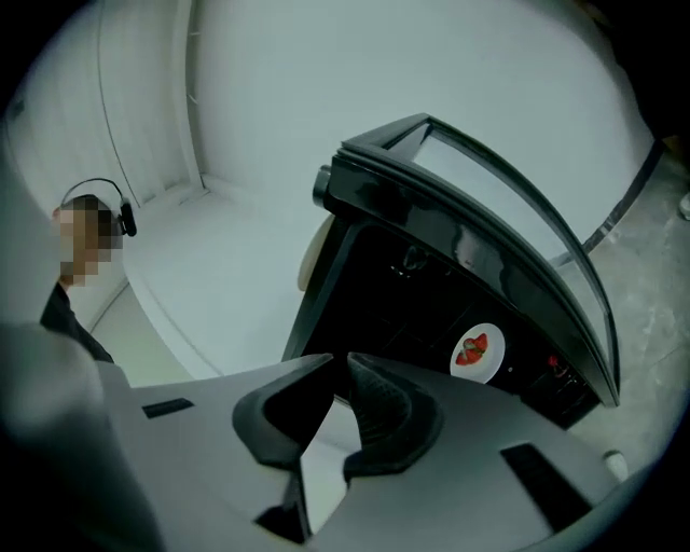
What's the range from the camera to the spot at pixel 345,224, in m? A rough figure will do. 0.17
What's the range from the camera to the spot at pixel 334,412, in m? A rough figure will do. 0.56
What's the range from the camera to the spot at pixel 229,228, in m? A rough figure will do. 1.03
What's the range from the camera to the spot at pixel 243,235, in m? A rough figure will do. 1.02
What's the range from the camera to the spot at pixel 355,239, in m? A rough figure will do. 0.17
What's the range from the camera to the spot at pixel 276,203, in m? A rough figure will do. 1.01
